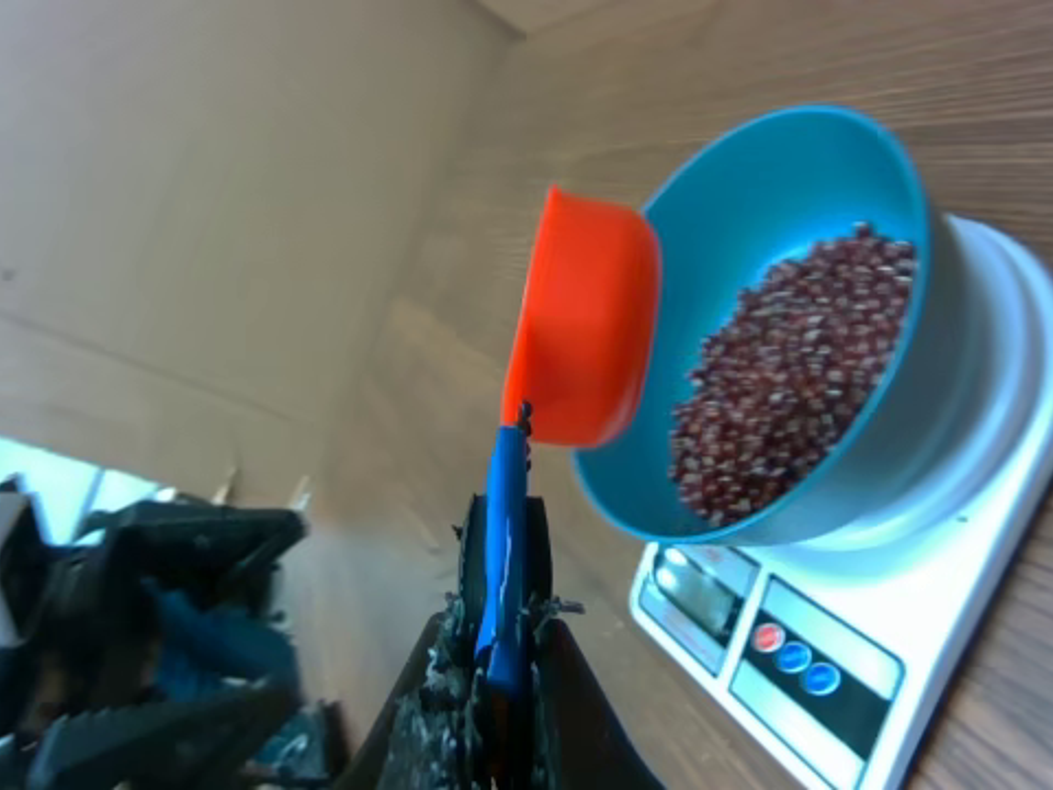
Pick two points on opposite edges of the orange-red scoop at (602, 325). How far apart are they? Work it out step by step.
Physical span ≈ 3.1 cm
Edges: (523, 308), (651, 336)
Apparent span = √((651 − 523)² + (336 − 308)²) = 131 px
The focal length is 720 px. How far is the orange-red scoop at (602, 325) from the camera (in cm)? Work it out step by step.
Distance from the camera = focal length × physical span ÷ apparent span = 720 × 3.1 ÷ 131 = 17.0 cm
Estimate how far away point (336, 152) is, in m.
0.93
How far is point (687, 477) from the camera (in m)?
0.30
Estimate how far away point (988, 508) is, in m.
0.23
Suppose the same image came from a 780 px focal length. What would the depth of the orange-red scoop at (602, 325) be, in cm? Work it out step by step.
Distance from the camera = focal length × physical span ÷ apparent span = 780 × 3.1 ÷ 131 = 18.5 cm
